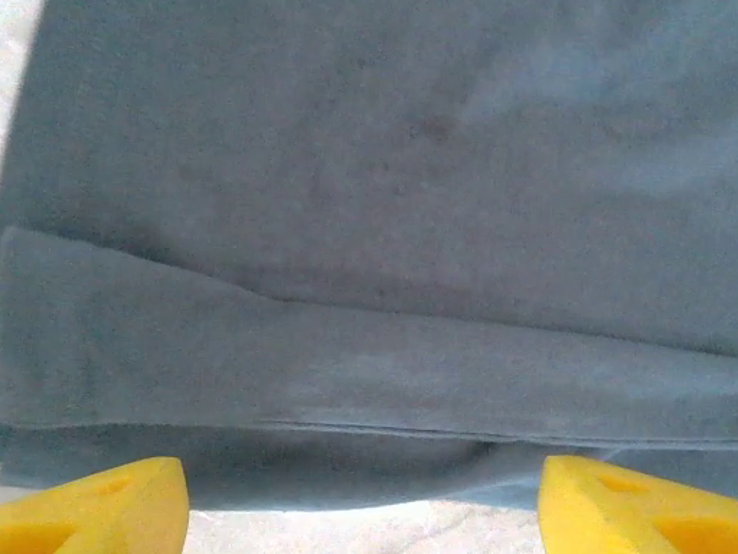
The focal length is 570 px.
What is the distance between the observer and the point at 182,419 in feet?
0.566

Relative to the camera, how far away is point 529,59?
196 mm

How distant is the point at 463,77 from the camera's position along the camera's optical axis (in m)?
0.188

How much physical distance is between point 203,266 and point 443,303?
8.2 cm

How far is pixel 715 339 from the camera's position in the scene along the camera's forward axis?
25.2 centimetres

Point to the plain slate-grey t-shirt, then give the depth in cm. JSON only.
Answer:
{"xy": [410, 142], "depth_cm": 18.5}

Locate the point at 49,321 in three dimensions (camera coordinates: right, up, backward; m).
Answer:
(-0.089, -0.012, -0.155)

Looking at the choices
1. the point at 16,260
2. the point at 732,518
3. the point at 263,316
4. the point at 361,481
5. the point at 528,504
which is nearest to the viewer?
the point at 732,518

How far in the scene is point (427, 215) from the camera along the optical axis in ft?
0.629

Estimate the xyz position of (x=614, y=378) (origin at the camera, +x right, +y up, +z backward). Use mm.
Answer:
(101, -42, -233)

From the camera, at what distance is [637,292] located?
23.0 centimetres

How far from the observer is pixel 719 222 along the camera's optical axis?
0.240 meters

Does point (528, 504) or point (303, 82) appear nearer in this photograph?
point (303, 82)

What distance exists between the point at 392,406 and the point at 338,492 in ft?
0.116

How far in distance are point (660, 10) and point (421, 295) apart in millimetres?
141

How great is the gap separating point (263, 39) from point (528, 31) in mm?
92

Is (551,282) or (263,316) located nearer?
(263,316)

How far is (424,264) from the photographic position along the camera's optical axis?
194 mm
